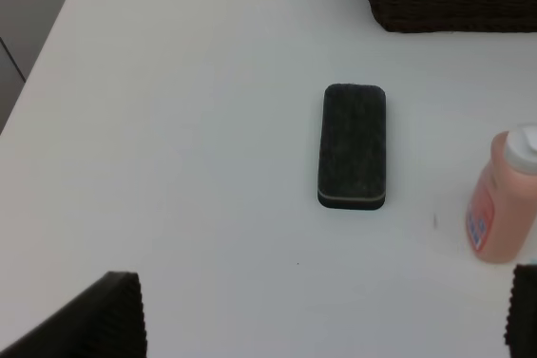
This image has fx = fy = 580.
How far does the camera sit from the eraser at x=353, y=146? 14.9 in
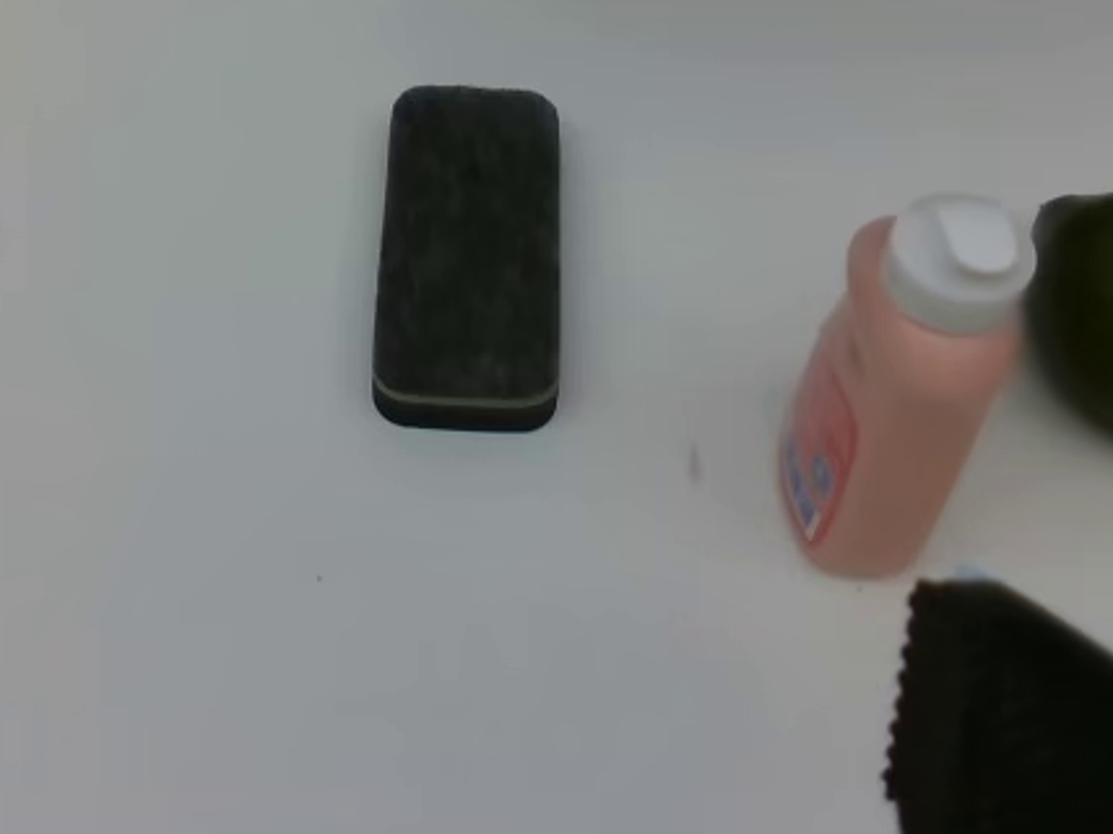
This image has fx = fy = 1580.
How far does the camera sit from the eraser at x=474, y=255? 14.9 in
